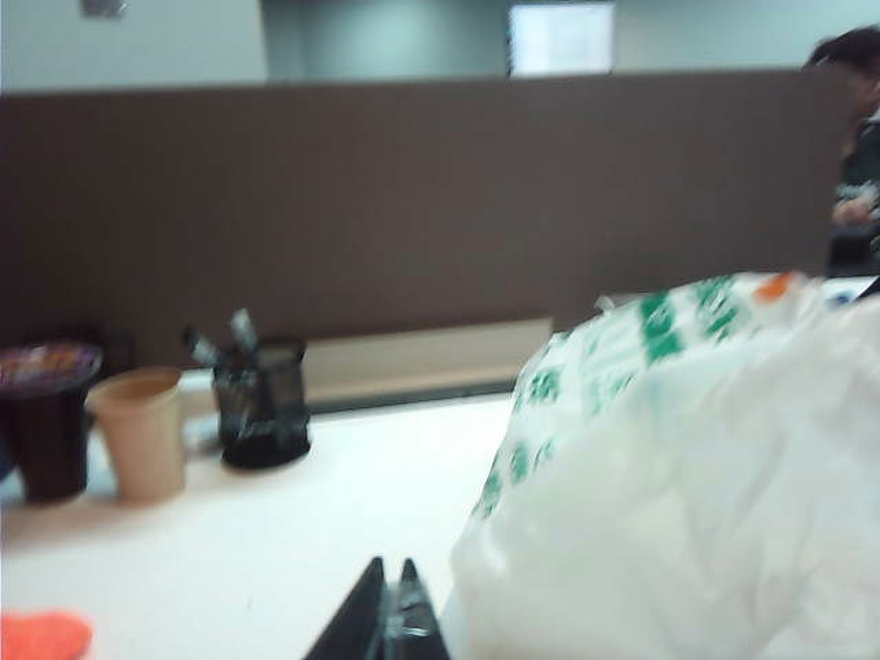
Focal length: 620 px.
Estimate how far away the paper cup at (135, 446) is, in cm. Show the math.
Physical size ≈ 11.0 cm
Opposite edges: (133, 372), (138, 501)
Size in pixels = √((138 - 133)² + (501 - 372)²) = 129 px
Depth = focal length · physical size / size in pixels = 620 · 11.0 / 129 = 52.9 cm
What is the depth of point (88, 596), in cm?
42.2
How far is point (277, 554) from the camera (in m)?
0.456
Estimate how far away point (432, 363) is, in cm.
77.6
